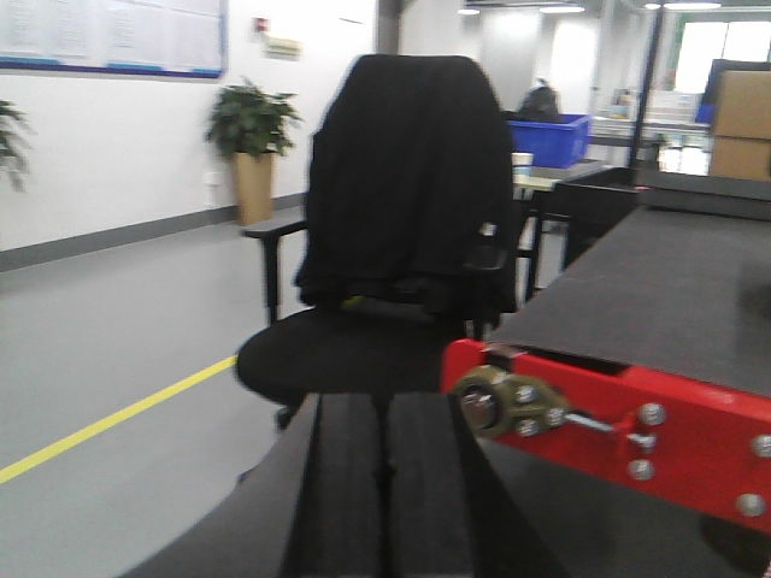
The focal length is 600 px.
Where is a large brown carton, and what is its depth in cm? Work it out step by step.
Position in the image: (742, 114)
Endpoints: (741, 136), (746, 71)
Apparent span = √((746 - 741)² + (136 - 71)²) = 65 px
Real span ≈ 13.6 cm
Depth = focal length × real span / apparent span = 600 × 13.6 / 65 = 125.5 cm
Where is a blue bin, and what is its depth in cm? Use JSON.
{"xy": [558, 145], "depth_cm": 235.4}
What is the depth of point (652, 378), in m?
0.532
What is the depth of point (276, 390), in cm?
120.6
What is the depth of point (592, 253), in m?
0.953
